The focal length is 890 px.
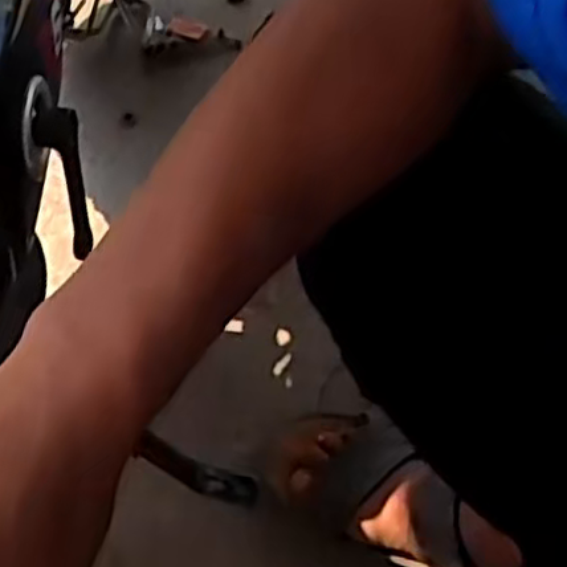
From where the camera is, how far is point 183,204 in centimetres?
33.2

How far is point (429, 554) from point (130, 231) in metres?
0.441

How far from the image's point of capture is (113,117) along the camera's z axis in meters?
0.896

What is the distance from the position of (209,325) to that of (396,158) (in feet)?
0.336

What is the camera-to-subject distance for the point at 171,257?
1.076 ft

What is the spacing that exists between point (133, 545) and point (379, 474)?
0.657ft

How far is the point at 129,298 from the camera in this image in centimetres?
32.0

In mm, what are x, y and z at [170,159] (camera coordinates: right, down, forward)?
(-44, -48, 336)

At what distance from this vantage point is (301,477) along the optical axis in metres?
0.726

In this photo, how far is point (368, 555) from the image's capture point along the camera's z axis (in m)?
0.704

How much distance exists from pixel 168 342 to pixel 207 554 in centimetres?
43.1

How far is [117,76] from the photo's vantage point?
900 millimetres

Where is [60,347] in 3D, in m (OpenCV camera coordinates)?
(-0.080, 0.023, 0.315)

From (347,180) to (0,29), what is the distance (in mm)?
267

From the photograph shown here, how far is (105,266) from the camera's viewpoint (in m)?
0.325

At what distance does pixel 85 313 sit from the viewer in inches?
12.54

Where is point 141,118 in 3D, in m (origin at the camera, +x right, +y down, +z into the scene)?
(-0.148, -0.172, 0.904)
